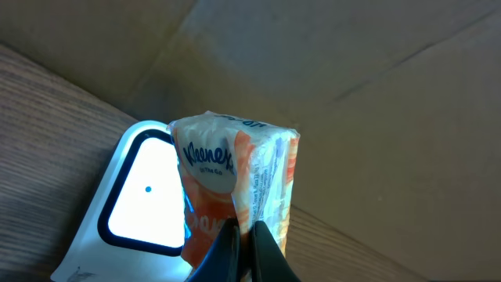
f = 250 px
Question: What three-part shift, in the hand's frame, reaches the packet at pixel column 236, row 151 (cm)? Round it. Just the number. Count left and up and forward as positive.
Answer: (0, 3, 0)

